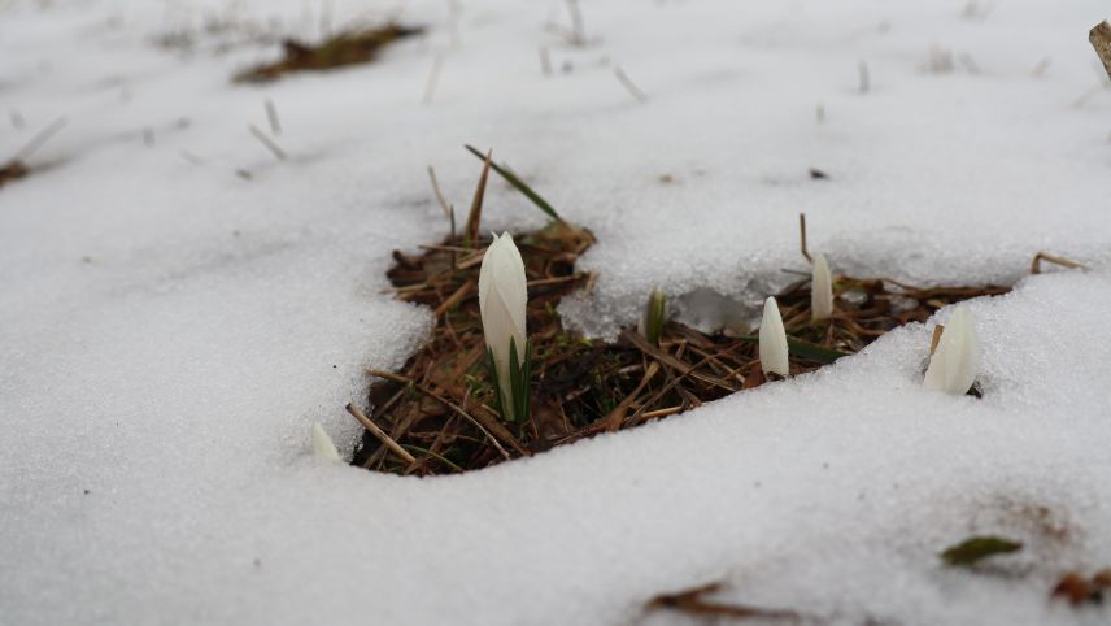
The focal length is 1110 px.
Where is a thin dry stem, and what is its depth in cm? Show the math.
Position in the image: (380, 434)
Endpoints: (347, 405), (414, 463)
Apparent span = √((414 - 347)² + (463 - 405)²) = 89 px
Real span ≈ 2.1 cm
Distance from the camera = focal length · real span / apparent span = 1110 · 2.1 / 89 = 26.2 cm
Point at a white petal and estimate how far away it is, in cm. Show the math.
Position in the image: (504, 305)
Endpoints: (502, 234), (506, 416)
Apparent span = √((506 - 502)² + (416 - 234)²) = 182 px
Real span ≈ 4.4 cm
Distance from the camera = focal length · real span / apparent span = 1110 · 4.4 / 182 = 26.8 cm
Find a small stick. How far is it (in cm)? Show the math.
Position in the image: (457, 411)
Endpoints: (370, 370), (527, 453)
Apparent span = √((527 - 370)² + (453 - 370)²) = 178 px
Real span ≈ 4.5 cm
Distance from the camera = focal length · real span / apparent span = 1110 · 4.5 / 178 = 28.1 cm
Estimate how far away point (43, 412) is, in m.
0.278
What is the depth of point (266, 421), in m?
0.268
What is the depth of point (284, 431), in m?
0.264
